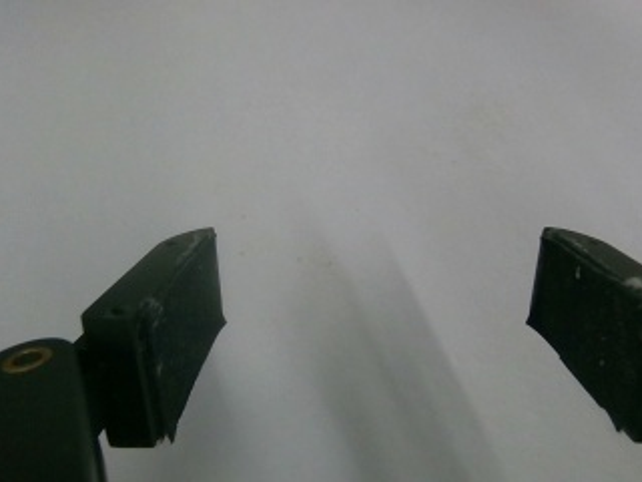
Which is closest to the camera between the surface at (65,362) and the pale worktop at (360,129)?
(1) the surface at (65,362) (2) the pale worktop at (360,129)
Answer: (1)
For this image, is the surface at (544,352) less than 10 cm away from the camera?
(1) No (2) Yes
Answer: (1)
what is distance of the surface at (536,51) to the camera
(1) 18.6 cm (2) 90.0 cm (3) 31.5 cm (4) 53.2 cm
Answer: (1)
